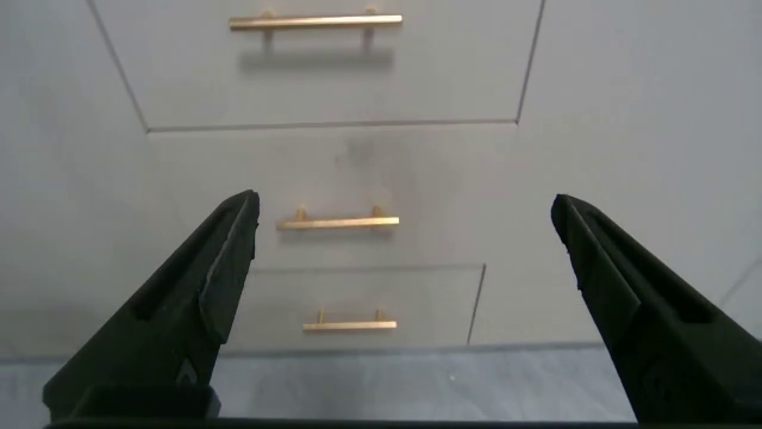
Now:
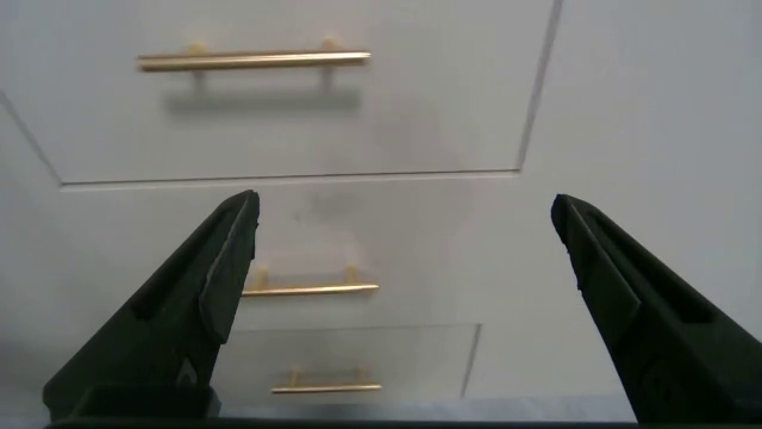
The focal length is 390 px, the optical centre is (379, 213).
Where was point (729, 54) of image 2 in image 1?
[683, 22]
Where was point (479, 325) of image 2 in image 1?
[484, 267]
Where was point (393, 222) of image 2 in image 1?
[413, 166]
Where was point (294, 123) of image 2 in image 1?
[339, 77]
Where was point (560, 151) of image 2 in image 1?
[551, 105]
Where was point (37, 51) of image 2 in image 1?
[149, 16]
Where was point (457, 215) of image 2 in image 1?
[467, 160]
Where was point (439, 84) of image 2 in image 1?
[455, 45]
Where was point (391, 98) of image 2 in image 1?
[416, 57]
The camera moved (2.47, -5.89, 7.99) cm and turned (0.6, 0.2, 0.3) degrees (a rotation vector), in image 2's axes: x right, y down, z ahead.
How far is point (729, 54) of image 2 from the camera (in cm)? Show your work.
In image 1: (683, 22)
Lens distortion: small
With the camera's turn undone = (683, 22) rotated by (-0.6, -0.2, -0.3) degrees = (678, 26)
Shift in x = 678 - 729 = -51 px
Pixels from centre = 678 - 379 = 299 px
Depth = (focal length * move right - pixels from centre * move ahead) / shift = (390 * 2.47 - 299 * 7.99) / (-51) = (963.3 - 2389.01) / (-51) = -1425.71 / (-51) = 28.0 cm
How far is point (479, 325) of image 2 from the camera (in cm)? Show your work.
In image 1: (484, 267)
Lens distortion: small
With the camera's turn undone = (484, 267) rotated by (-0.6, -0.2, -0.3) degrees = (483, 271)
Shift in y = 271 - 325 = -54 px
Pixels from centre = 271 - 213 = 58 px
Depth = (focal length * move down - pixels from centre * move ahead) / shift = (390 * (-5.89) - 58 * 7.99) / (-54) = (-2297.1 - 463.42) / (-54) = -2760.52 / (-54) = 51.1 cm
